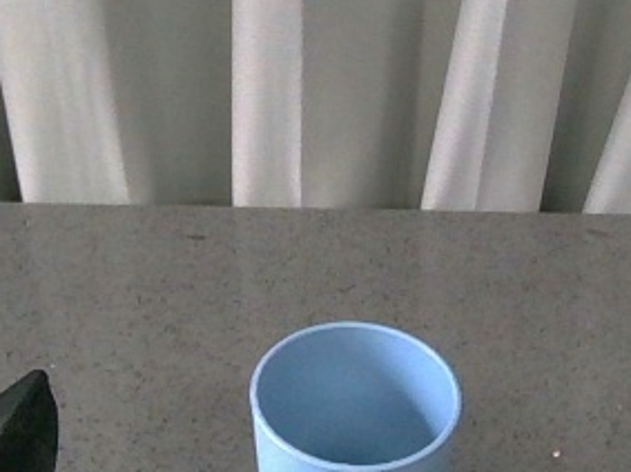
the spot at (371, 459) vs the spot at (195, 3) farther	spot at (195, 3)
